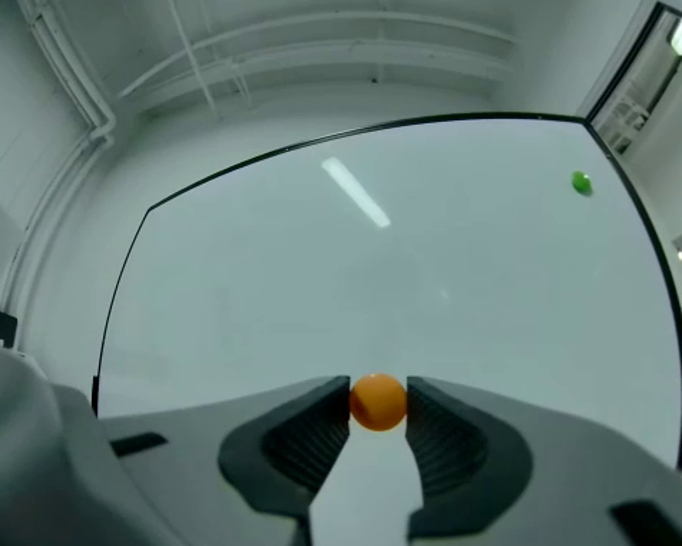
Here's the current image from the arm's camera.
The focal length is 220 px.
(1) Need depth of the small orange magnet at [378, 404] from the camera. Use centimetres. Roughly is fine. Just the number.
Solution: 10
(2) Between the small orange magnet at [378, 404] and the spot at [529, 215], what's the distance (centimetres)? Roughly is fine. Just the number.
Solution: 25
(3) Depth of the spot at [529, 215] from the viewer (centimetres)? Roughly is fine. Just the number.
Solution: 18
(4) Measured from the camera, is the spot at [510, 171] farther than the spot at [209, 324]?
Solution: nope
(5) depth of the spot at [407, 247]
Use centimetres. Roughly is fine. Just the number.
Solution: 23
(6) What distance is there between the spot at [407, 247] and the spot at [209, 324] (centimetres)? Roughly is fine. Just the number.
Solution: 29
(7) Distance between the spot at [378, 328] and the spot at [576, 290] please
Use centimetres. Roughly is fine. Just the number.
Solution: 21
